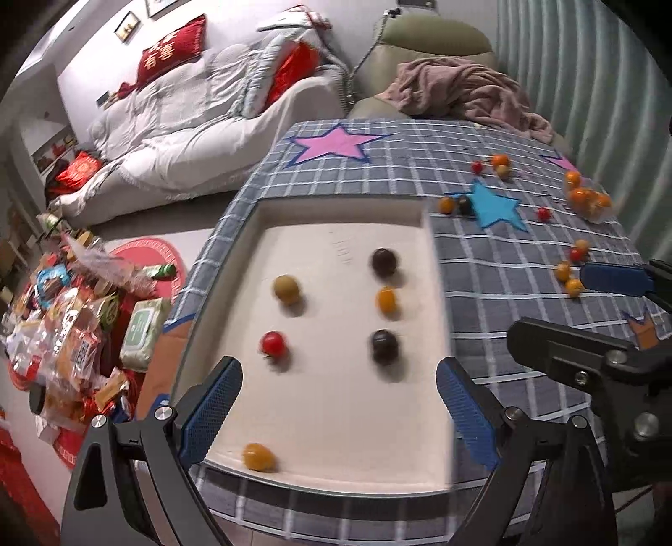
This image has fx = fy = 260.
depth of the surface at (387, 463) 15 centimetres
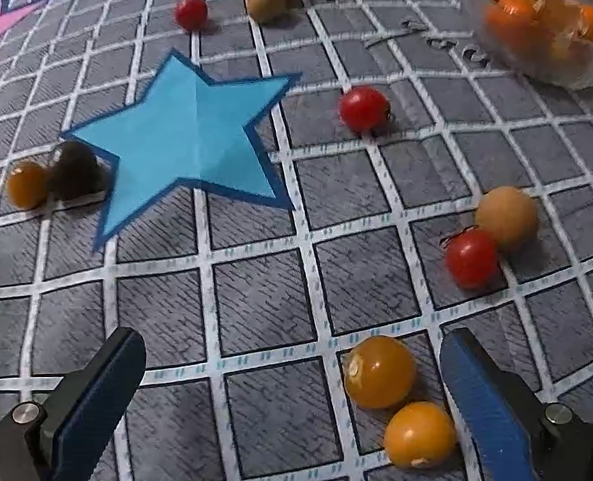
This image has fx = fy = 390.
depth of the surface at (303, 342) 13 centimetres
